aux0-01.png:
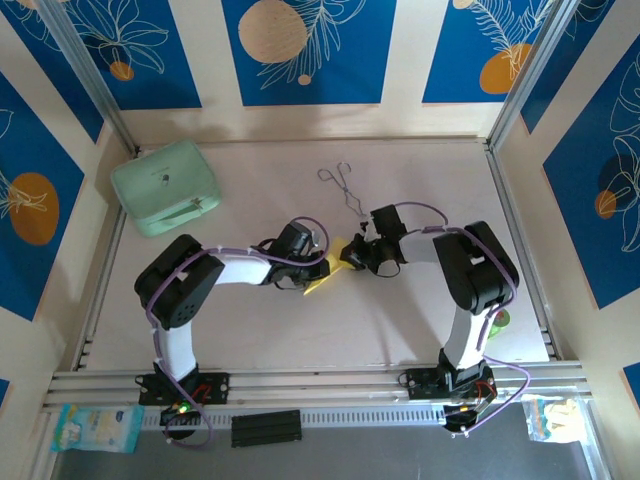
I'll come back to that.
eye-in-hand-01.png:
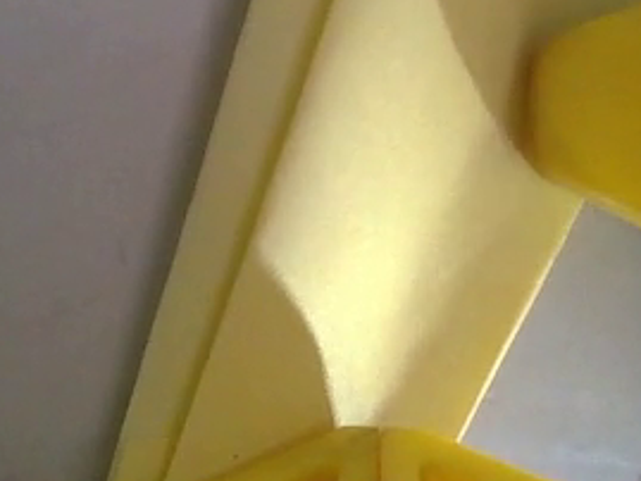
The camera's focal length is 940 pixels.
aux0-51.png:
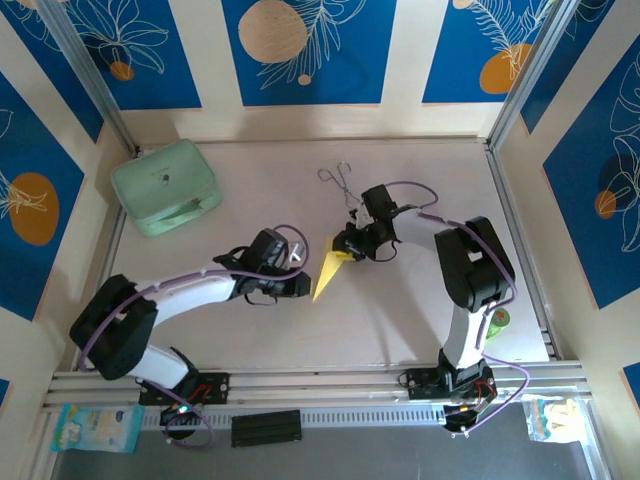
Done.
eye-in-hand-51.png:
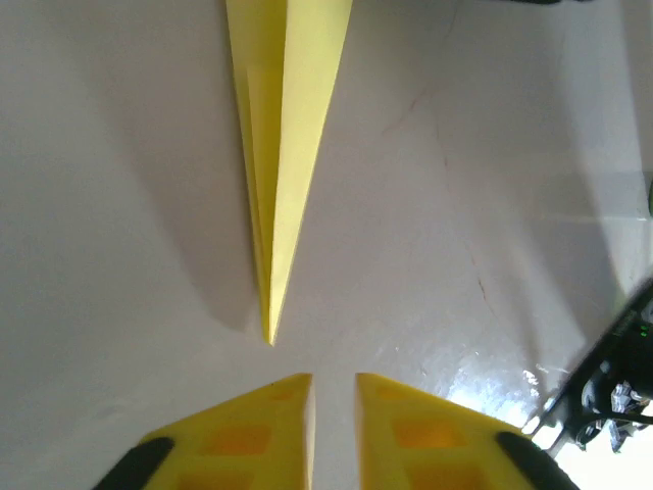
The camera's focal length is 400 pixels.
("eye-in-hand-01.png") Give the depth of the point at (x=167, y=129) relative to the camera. Approx. 3.1 inches
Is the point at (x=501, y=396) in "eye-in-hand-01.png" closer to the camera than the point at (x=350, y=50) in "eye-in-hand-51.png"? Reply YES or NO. YES
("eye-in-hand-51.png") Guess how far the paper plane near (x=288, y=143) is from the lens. Approx. 5.4 inches
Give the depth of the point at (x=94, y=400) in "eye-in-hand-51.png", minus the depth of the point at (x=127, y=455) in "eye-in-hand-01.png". 1.4 inches
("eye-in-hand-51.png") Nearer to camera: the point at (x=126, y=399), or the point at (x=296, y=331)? The point at (x=126, y=399)
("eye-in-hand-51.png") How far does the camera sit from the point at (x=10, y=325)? Approx. 4.1 inches
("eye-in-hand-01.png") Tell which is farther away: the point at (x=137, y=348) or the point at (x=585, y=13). The point at (x=585, y=13)
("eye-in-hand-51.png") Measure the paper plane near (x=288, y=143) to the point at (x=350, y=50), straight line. Approx. 2.1 inches
